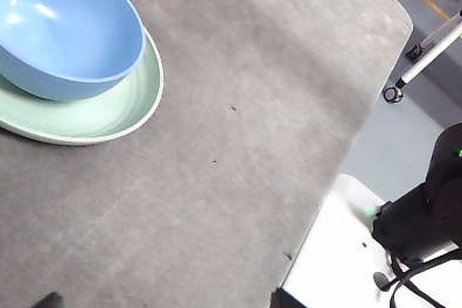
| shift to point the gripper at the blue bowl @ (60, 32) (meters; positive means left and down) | +0.097, -0.029 |
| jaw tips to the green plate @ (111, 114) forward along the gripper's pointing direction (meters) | 0.338 |
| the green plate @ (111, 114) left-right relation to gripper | left |
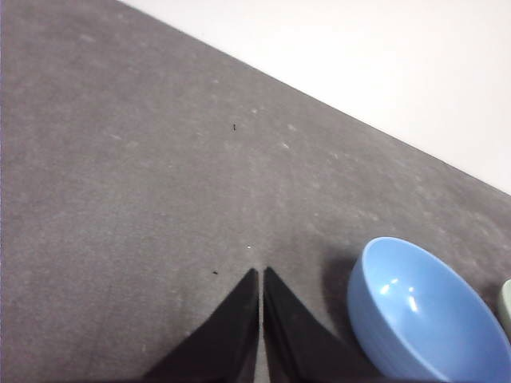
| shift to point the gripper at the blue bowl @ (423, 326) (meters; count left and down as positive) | -0.140, +0.150 |
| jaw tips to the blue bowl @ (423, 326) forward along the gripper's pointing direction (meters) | 0.151 |
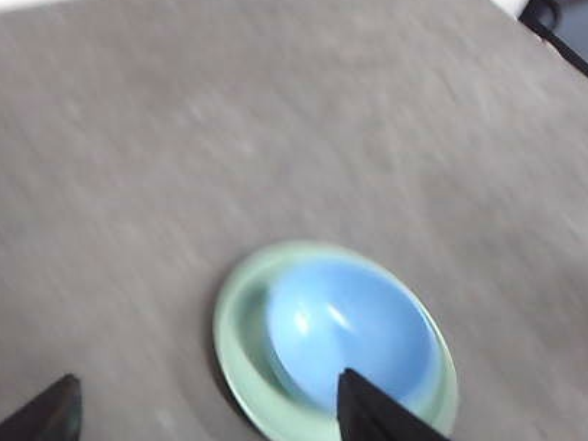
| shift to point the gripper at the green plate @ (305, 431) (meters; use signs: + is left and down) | -0.071, +0.246 |
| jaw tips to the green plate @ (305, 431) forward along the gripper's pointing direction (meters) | 0.312 |
